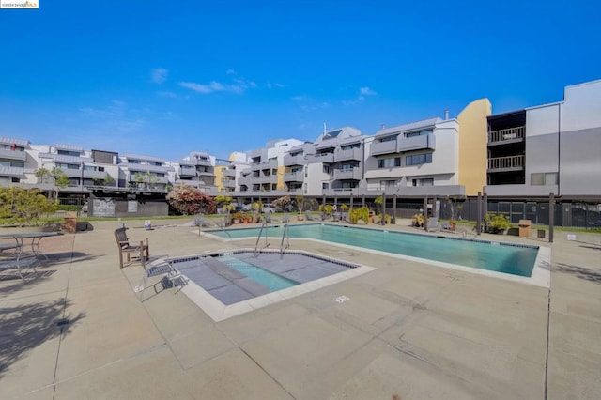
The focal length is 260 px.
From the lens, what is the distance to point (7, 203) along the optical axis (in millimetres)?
14078

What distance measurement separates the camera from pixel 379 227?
2148 cm

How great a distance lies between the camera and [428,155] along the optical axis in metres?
32.6

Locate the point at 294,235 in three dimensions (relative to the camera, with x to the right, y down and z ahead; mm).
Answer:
(-428, 2472, 18094)

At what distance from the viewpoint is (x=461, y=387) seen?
291cm

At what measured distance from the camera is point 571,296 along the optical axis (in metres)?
5.91

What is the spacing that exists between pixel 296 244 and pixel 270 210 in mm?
24488

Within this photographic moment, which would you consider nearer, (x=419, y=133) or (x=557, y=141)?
(x=557, y=141)

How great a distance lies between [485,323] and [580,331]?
141 cm

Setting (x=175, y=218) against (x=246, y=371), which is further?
(x=175, y=218)

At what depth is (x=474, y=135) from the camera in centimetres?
2950

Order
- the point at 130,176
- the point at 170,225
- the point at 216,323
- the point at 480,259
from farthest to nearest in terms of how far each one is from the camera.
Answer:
the point at 130,176
the point at 170,225
the point at 480,259
the point at 216,323

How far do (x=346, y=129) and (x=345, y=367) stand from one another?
48657 mm

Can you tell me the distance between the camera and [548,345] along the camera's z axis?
381cm

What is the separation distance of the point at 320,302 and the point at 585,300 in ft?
19.4

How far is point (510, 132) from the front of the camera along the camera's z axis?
28047mm

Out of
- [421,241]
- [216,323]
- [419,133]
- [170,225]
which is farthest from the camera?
[419,133]

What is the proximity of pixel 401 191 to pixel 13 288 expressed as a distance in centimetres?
3412

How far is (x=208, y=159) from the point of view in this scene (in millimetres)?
73438

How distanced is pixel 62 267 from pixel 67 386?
6410mm

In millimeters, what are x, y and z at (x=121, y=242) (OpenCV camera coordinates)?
(-5370, 1283, 7738)

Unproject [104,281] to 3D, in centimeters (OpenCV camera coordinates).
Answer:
(-476, 198, 627)

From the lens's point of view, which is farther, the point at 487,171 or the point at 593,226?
the point at 487,171
